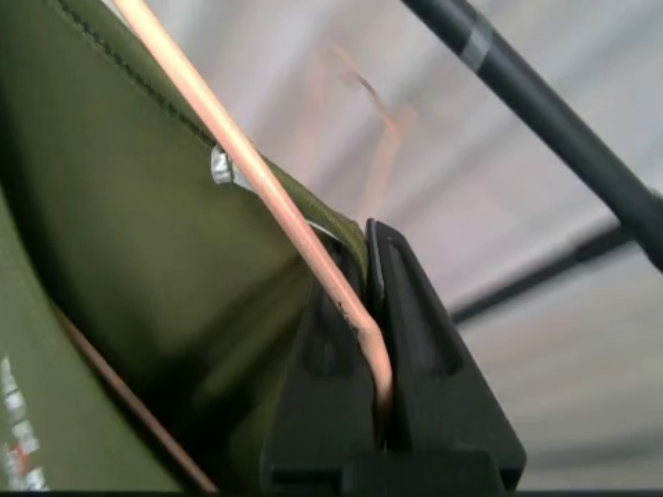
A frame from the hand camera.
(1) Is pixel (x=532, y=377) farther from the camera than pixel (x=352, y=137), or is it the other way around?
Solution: Depth comparison of pixel (x=532, y=377) and pixel (x=352, y=137): the farther is pixel (x=532, y=377).
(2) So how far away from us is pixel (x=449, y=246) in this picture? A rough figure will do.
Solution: The depth of pixel (x=449, y=246) is 1104 millimetres.
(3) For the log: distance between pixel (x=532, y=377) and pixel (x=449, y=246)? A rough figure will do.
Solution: The distance separating pixel (x=532, y=377) and pixel (x=449, y=246) is roughly 483 millimetres.
